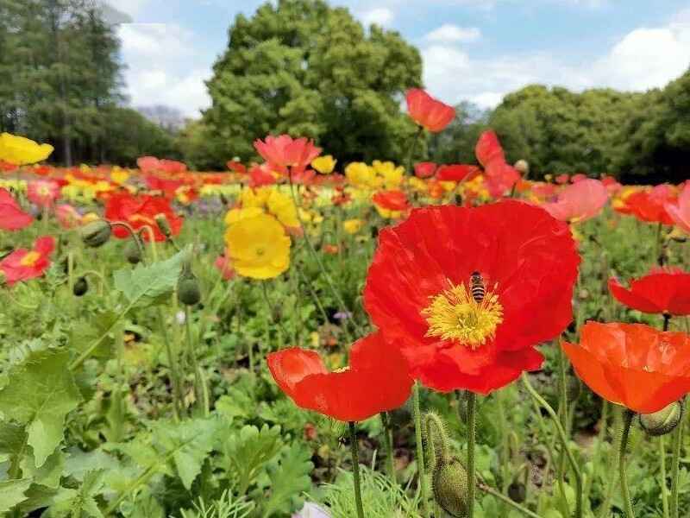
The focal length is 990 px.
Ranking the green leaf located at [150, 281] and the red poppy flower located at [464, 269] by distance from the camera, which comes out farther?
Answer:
It would be the green leaf.
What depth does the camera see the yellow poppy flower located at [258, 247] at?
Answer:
The yellow poppy flower located at [258, 247] sits about 94.8 cm away.
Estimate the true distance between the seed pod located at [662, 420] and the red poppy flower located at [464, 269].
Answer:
Somewhere around 10.9 cm.
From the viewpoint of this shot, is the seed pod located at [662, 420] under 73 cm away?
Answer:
Yes.
